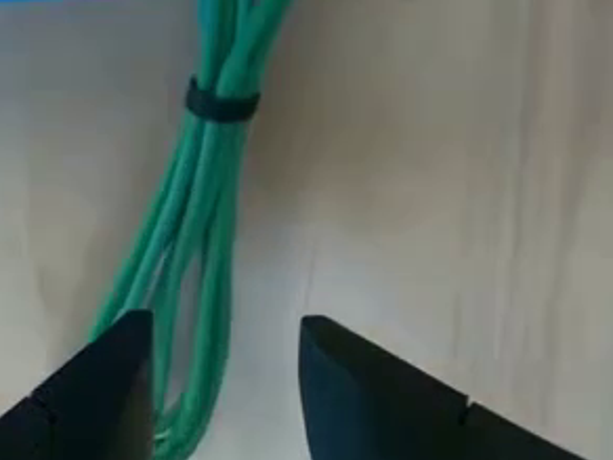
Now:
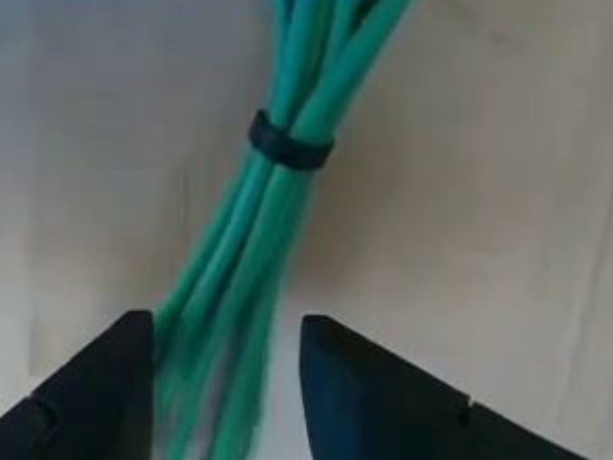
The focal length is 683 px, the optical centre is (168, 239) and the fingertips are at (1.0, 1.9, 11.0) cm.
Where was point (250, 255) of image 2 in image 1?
[198, 197]
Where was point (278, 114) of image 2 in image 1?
[204, 77]
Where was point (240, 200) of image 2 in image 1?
[181, 157]
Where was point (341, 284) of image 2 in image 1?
[291, 211]
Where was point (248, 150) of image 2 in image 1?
[185, 114]
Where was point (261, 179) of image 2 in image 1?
[196, 137]
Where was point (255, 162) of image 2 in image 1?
[190, 124]
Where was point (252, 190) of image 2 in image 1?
[191, 147]
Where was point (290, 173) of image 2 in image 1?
[221, 126]
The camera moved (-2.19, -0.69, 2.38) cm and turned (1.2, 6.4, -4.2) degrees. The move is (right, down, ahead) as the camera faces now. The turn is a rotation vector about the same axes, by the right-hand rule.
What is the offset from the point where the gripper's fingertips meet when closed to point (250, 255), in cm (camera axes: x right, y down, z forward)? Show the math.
In image 1: (198, 197)
Lens distortion: small
Corrected for the turn = (198, 197) rotated by (-1.2, -6.4, 4.2) degrees = (124, 211)
Shift in x = 124 - 250 = -126 px
Pixels from centre = 124 - 168 = -44 px
Depth = (focal length × move right - pixels from centre × move ahead) / shift = (683 × (-2.19) - (-44) × 2.38) / (-126) = (-1495.77 - (-104.72)) / (-126) = -1391.05 / (-126) = 11.0 cm
Right of the camera = (x - centre x) × depth / focal length = (250 - 168) × 11.0 / 683 = 1.3 cm
Down from the camera = (y - centre y) × depth / focal length = (255 - 239) × 11.0 / 683 = 0.3 cm
From the fingertips = (right, down, depth) - fingertips = (1.3, 0.3, 11.0) - (1.0, 1.9, 11.0) = (0.3, -1.6, 0.0) cm
Would the fingertips close on that exact spot? maybe
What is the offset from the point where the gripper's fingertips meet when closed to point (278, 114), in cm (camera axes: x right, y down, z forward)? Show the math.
In image 1: (204, 77)
Lens distortion: small
Corrected for the turn = (204, 77) rotated by (-1.2, -6.4, 4.2) degrees = (139, 92)
Shift in x = 139 - 278 = -139 px
Pixels from centre = 139 - 168 = -29 px
Depth = (focal length × move right - pixels from centre × move ahead) / shift = (683 × (-2.19) - (-29) × 2.38) / (-139) = (-1495.77 - (-69.02)) / (-139) = -1426.75 / (-139) = 10.3 cm
Right of the camera = (x - centre x) × depth / focal length = (278 - 168) × 10.3 / 683 = 1.7 cm
Down from the camera = (y - centre y) × depth / focal length = (114 - 239) × 10.3 / 683 = -1.9 cm
From the fingertips = (right, down, depth) - fingertips = (1.7, -1.9, 10.3) - (1.0, 1.9, 11.0) = (0.7, -3.8, -0.7) cm
Would the fingertips close on that exact spot? no
